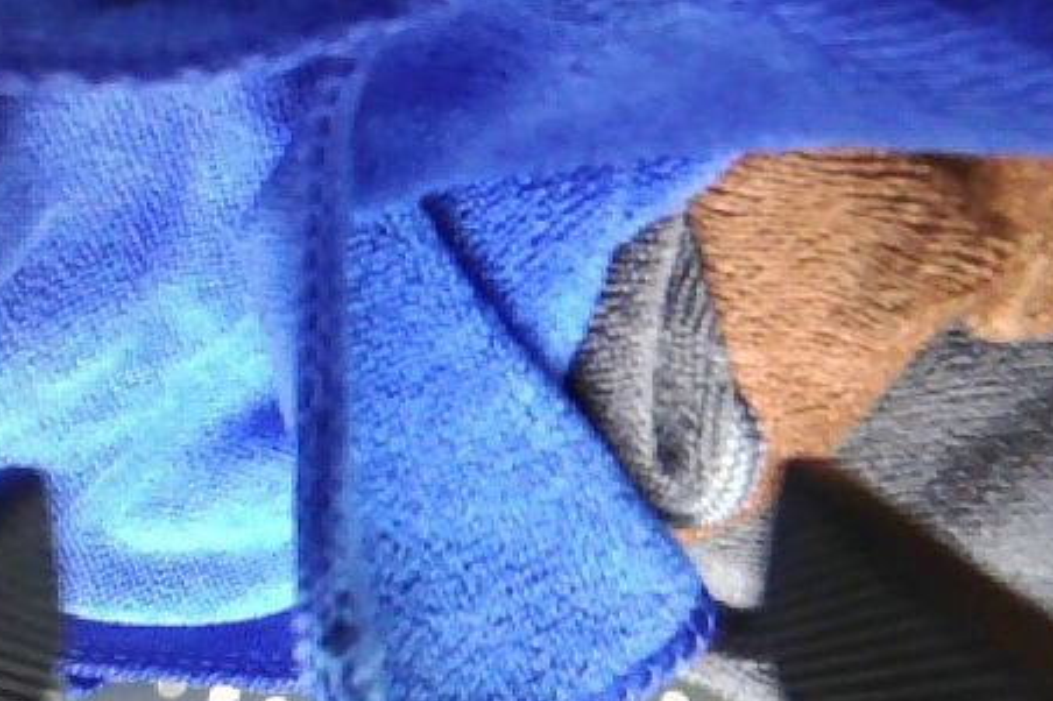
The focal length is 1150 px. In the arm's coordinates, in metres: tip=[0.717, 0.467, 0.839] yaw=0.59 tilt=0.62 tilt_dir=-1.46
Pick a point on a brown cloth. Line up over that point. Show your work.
Brown cloth: at (926, 262)
Spot straight below the gripper: (407, 547)
Gap right in the picture ≈ 0.046 m
Gap up in the picture ≈ 0.011 m
Picture right, in the arm's axes = (cos(yaw), sin(yaw)) = (cos(0.59), sin(0.59)) = (0.831, 0.556)
Picture up, in the arm's axes = (-sin(yaw), cos(yaw)) = (-0.556, 0.831)
Move = gap right * picture right + gap up * picture up = 0.046 * (0.831, 0.556) + 0.011 * (-0.556, 0.831) = (0.032, 0.035) m
Goal = tip + move = (0.717, 0.467) + (0.032, 0.035) = (0.749, 0.502) m
Distance to move = sqrt(0.032^2 + 0.035^2) = 0.047 m
Lined up to begin with (within 0.02 m)? 0.047 >= 0.02, so no
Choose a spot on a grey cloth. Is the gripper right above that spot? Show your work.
Grey cloth: at (669, 364)
Spot straight below the gripper: (407, 547)
Gap right in the picture ≈ 0.023 m
Gap up in the picture ≈ -0.014 m, ignoring height (the point only appears above the landing spot because of the viewpoint)
Picture right, in the arm's axes = (cos(yaw), sin(yaw)) = (cos(0.59), sin(0.59)) = (0.831, 0.556)
Picture up, in the arm's axes = (-sin(yaw), cos(yaw)) = (-0.556, 0.831)
Move = gap right * picture right + gap up * picture up = 0.023 * (0.831, 0.556) + (-0.014) * (-0.556, 0.831) = (0.027, 0.001) m
Goal = tip + move = (0.717, 0.467) + (0.027, 0.001) = (0.744, 0.468) m
Distance to move = sqrt(0.027^2 + 0.001^2) = 0.027 m
Lined up (within 0.02 m)? 0.027 >= 0.02, so no
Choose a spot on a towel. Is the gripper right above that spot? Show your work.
Towel: at (133, 322)
Spot straight below the gripper: (407, 547)
Gap right in the picture ≈ -0.048 m
Gap up in the picture ≈ -0.017 m, ignoring height (the point only appears above the landing spot because of the viewpoint)
Picture right, in the arm's axes = (cos(yaw), sin(yaw)) = (cos(0.59), sin(0.59)) = (0.831, 0.556)
Picture up, in the arm's axes = (-sin(yaw), cos(yaw)) = (-0.556, 0.831)
Move = gap right * picture right + gap up * picture up = -0.048 * (0.831, 0.556) + (-0.017) * (-0.556, 0.831) = (-0.030, -0.041) m
Goal = tip + move = (0.717, 0.467) + (-0.030, -0.041) = (0.687, 0.426) m
Distance to move = sqrt((-0.030)^2 + (-0.041)^2) = 0.051 m
Lined up (within 0.02 m)? 0.051 >= 0.02, so no
